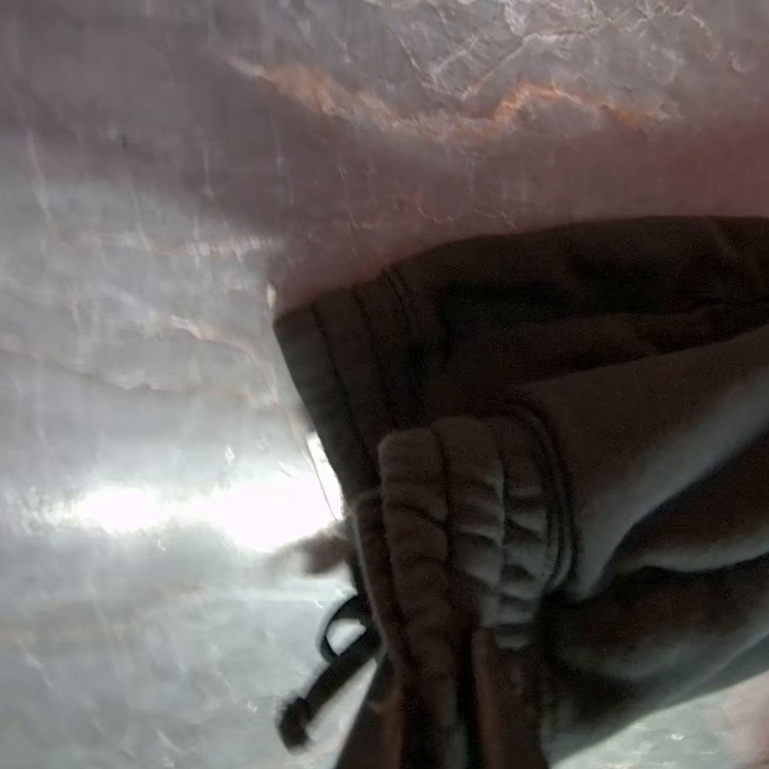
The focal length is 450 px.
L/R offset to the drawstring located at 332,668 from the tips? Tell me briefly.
4.3 cm left, more or less.
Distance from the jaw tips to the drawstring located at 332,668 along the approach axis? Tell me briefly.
Close to 5.9 cm.
